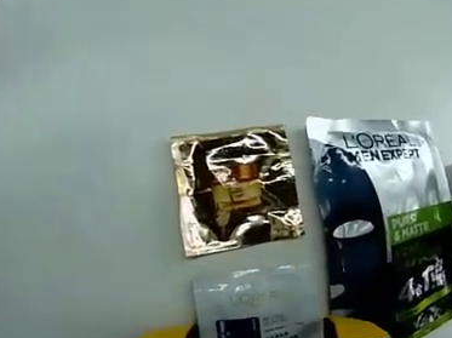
1. To push the gold foil sachet at pixel x=236, y=173 closer to the green packet at pixel x=382, y=189, which way in the camera image should the gripper shove it, left or right? Return JSON.
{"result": "right"}
2. Scanning the image left to right, which of the gold foil sachet at pixel x=236, y=173 or the green packet at pixel x=382, y=189 would the arm reach last? Return JSON.
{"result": "the green packet"}
